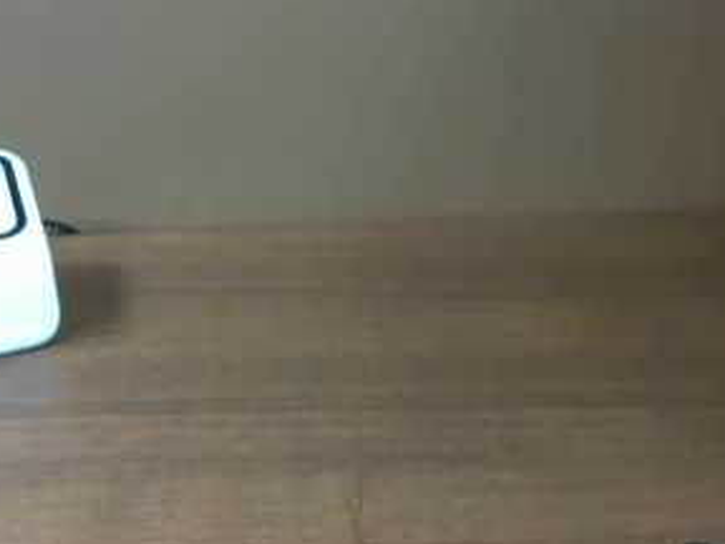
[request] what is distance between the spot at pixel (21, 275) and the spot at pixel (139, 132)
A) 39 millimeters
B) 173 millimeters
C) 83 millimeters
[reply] B
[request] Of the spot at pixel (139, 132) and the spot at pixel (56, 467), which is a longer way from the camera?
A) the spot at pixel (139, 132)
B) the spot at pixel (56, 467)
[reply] A
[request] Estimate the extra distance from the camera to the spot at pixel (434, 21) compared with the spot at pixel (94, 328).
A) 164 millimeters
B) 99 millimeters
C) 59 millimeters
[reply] B
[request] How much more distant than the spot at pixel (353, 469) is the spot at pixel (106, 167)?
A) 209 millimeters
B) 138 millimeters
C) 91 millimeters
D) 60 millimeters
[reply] A
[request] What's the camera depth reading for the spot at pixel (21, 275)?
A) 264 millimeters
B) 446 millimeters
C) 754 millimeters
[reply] B
